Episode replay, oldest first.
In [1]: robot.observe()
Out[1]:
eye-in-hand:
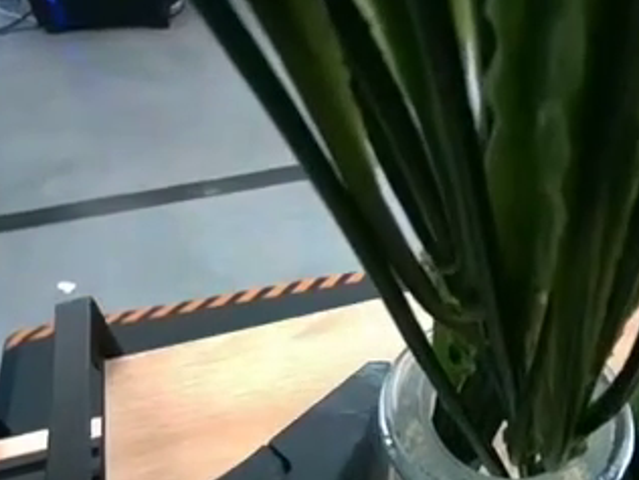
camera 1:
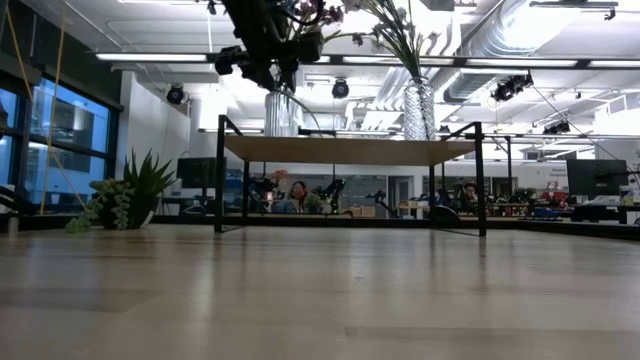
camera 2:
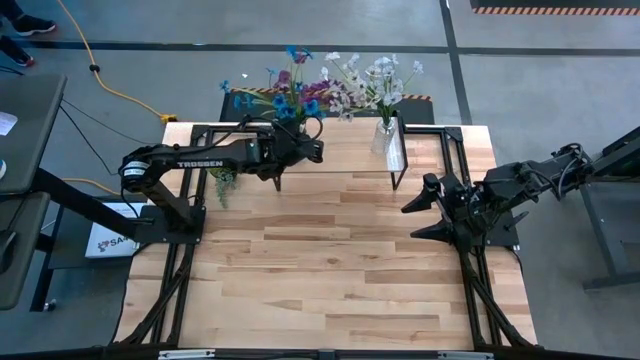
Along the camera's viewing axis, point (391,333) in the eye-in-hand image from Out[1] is 0.24m out.
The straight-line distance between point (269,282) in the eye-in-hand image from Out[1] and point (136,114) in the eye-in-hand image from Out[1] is 0.91m.
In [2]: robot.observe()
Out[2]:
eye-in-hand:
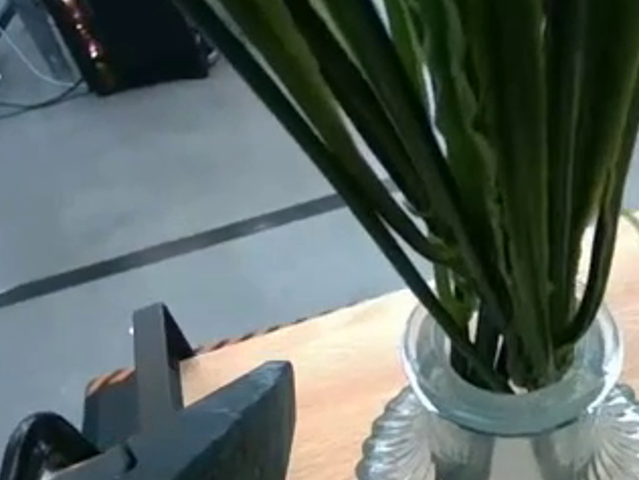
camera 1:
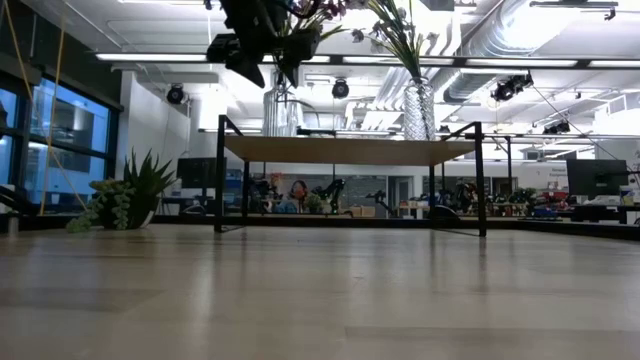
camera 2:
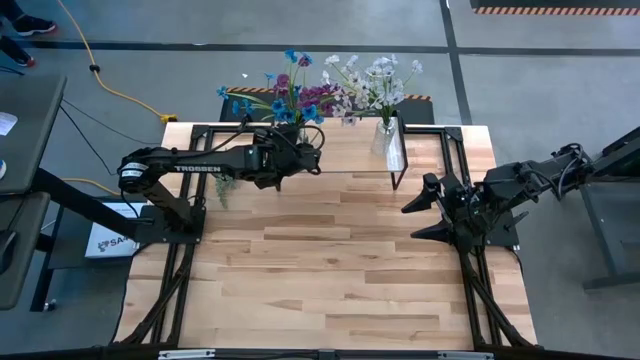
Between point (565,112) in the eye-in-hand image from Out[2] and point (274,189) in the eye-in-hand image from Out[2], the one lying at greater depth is point (274,189) in the eye-in-hand image from Out[2].
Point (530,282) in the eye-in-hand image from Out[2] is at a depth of 0.07m.
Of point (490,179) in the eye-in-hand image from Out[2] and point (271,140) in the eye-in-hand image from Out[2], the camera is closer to point (490,179) in the eye-in-hand image from Out[2].
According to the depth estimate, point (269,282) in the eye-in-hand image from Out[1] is 1.66m from the camera.
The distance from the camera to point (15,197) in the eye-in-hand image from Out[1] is 2.01m.
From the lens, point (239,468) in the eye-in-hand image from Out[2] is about 0.08m away.
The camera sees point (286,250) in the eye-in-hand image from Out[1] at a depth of 1.73m.
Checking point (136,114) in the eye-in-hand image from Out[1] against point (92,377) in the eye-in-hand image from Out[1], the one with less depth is point (92,377) in the eye-in-hand image from Out[1].
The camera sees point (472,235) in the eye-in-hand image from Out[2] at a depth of 0.07m.
